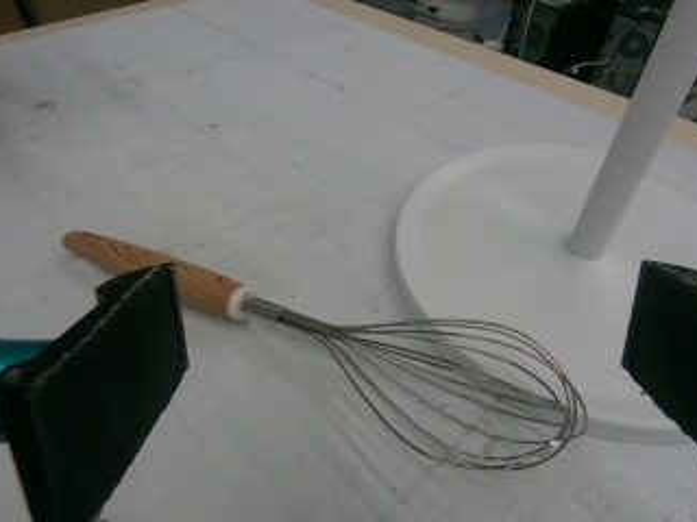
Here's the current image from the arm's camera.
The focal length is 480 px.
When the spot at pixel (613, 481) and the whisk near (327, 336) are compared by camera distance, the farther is the whisk near (327, 336).
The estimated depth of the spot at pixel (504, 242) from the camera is 25.7 centimetres.
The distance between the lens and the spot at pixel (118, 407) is 7.2 centimetres.
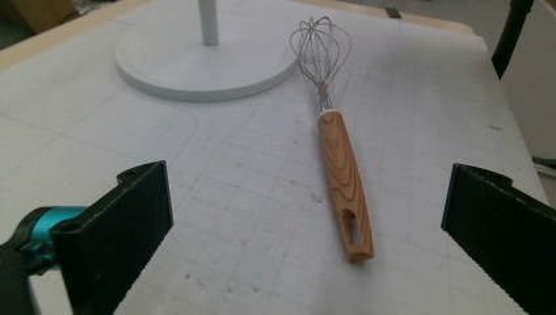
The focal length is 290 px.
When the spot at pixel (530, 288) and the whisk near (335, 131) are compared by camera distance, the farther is the whisk near (335, 131).
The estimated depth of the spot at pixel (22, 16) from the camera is 154.8 centimetres.
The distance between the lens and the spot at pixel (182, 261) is 16.5 centimetres.
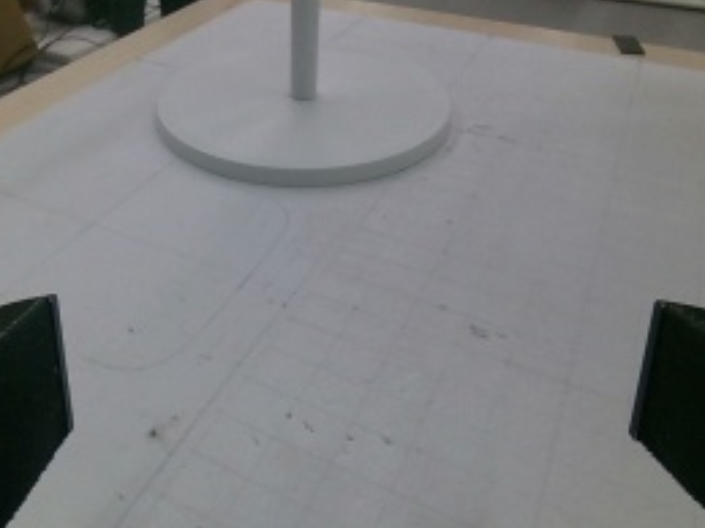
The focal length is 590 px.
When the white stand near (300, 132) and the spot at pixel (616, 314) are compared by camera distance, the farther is the white stand near (300, 132).
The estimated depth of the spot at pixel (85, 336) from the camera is 25.4 centimetres.
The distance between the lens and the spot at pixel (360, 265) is 30.5 centimetres.
